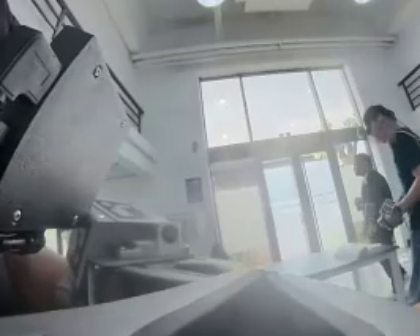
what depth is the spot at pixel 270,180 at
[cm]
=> 614.5 cm.
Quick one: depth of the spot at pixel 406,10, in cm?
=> 454.9 cm.
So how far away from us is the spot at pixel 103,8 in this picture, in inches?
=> 181.3 in.
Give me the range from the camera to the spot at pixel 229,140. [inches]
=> 253.0 in.
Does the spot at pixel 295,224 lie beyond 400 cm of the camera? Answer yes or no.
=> Yes.
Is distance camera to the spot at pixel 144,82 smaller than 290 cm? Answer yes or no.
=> No.
